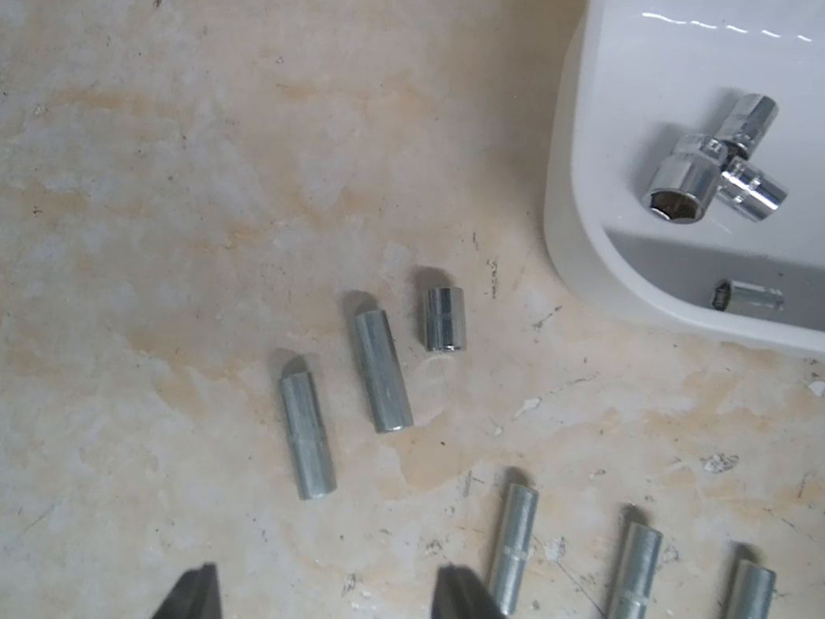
Operator: In photo terms, if a rope tied to the slim socket @ 640,543 is pulled leftwards, does the slim socket @ 640,543 move toward the centre or away from the centre?
Robot: toward the centre
Operator: If the photo is revealed on screen with an upward wipe, which of the slim socket @ 640,543 or the stubby chrome socket @ 683,188 shows up first?
Robot: the slim socket
